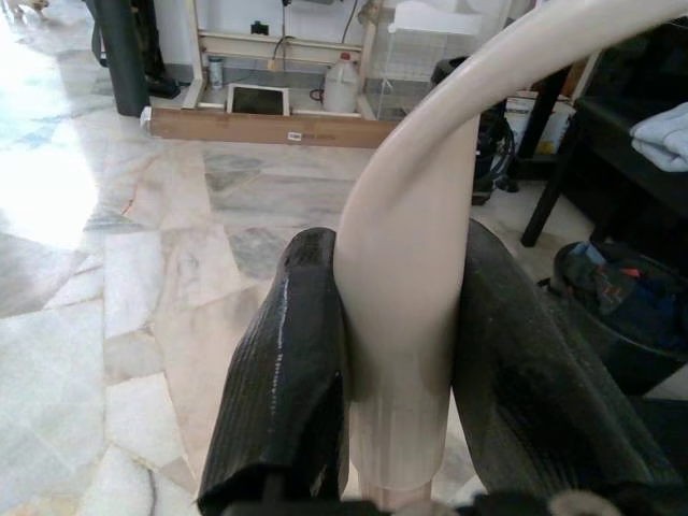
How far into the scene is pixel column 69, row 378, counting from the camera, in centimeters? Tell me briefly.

The distance between the lens and pixel column 69, row 378 is 81.1cm.

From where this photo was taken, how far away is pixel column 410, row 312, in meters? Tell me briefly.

Pixel column 410, row 312 is at a depth of 0.066m.

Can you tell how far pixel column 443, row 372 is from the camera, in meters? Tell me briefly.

The camera sees pixel column 443, row 372 at a depth of 0.078m.

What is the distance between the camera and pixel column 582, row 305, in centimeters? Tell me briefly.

In camera coordinates, pixel column 582, row 305 has a depth of 80.3cm.

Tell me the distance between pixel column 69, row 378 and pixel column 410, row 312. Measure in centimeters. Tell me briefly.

Between pixel column 69, row 378 and pixel column 410, row 312, the distance is 94.3cm.

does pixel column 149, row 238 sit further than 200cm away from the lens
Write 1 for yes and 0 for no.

0

